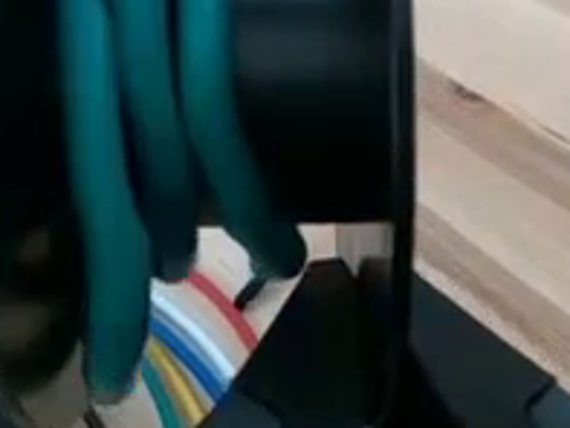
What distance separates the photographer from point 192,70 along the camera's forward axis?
9.5 centimetres

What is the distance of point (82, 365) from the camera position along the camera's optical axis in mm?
105

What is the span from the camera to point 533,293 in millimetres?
281

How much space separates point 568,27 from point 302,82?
0.847 feet

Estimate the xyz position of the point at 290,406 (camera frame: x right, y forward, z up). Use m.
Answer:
(0.000, 0.070, -0.014)

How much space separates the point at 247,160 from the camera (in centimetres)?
9.9

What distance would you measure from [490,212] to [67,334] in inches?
8.57

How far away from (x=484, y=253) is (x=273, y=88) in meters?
0.208

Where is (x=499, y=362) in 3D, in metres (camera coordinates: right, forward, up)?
(0.018, 0.078, -0.012)

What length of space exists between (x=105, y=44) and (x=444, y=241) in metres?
0.220

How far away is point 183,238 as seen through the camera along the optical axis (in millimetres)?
104

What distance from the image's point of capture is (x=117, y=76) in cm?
9.5

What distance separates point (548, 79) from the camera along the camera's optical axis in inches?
12.60

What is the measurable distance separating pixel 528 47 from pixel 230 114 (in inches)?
10.09

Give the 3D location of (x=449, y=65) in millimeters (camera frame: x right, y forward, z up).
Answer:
(60, 339, 55)

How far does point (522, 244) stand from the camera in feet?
0.956

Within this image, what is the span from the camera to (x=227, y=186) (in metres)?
0.099
